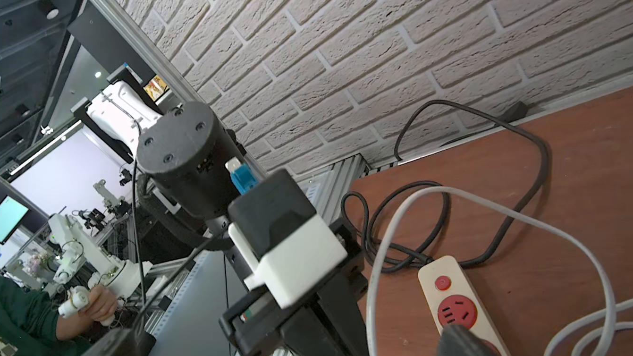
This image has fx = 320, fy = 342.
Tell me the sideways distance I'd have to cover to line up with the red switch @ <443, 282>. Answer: Right by 0.170 m
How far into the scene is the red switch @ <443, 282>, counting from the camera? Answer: 0.355 m
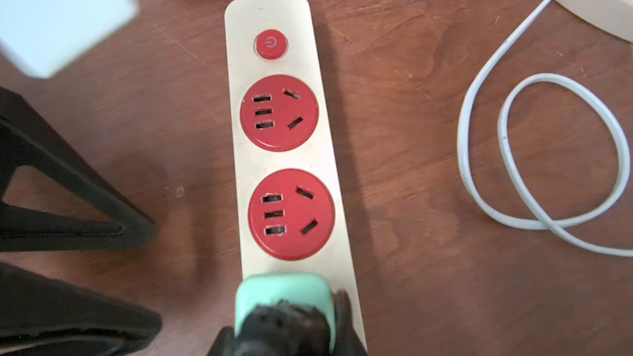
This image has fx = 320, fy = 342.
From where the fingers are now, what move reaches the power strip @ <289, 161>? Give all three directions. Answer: Left by 0.001 m, up by 0.024 m, forward by 0.069 m
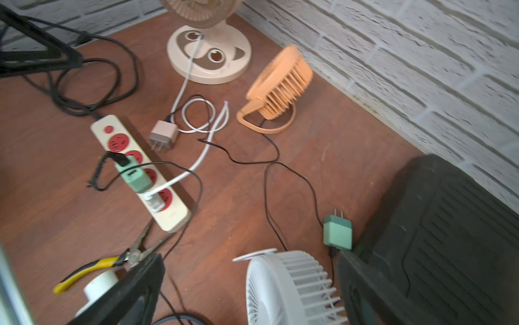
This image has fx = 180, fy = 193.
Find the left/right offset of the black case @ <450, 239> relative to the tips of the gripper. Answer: Right by 0.295 m
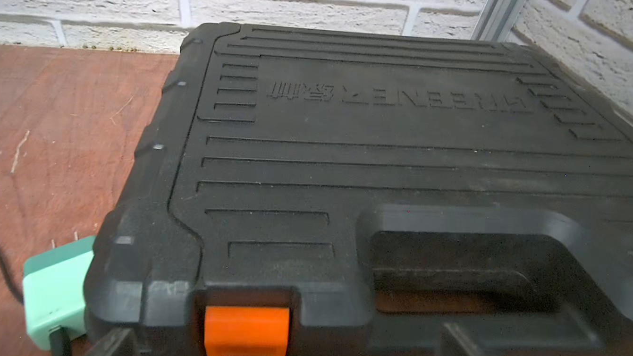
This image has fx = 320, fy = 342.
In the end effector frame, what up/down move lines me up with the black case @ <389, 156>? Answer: Up by 0.009 m
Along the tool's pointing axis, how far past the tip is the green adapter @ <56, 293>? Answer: 0.057 m
